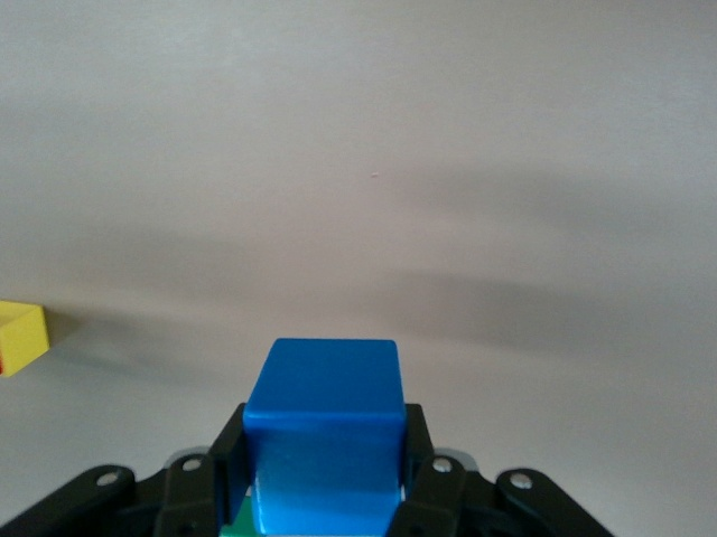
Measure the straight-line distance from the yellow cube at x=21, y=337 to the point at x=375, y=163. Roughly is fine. 35 centimetres
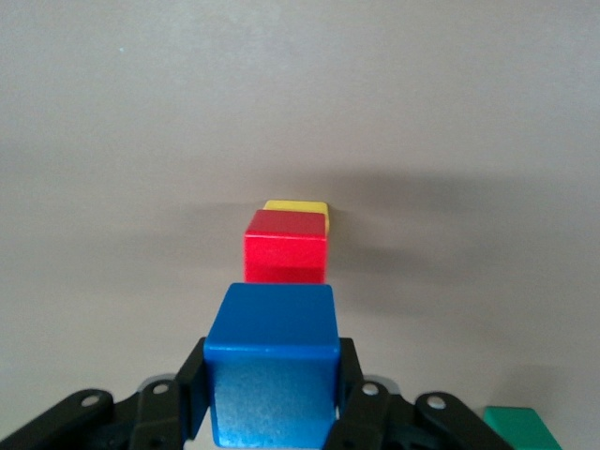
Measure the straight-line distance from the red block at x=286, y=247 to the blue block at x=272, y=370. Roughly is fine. 8 centimetres
